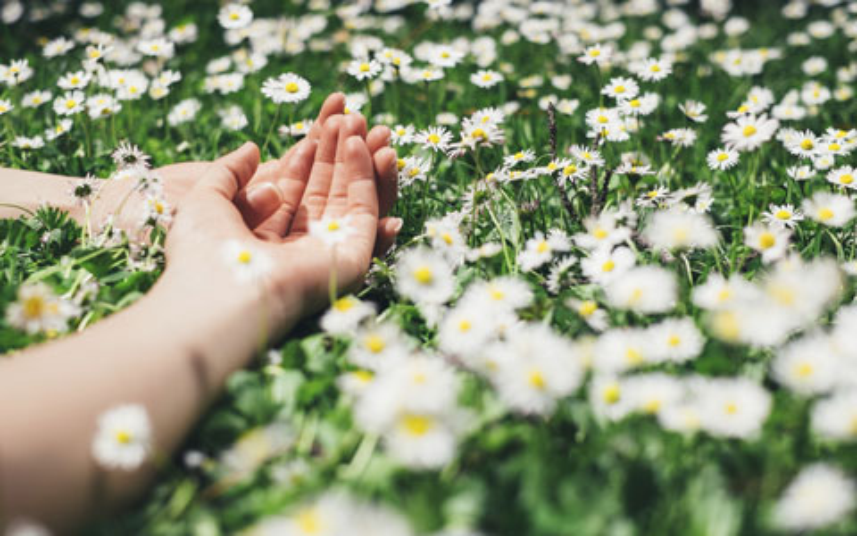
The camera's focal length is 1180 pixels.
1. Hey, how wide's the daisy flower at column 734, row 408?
23mm, roughly.
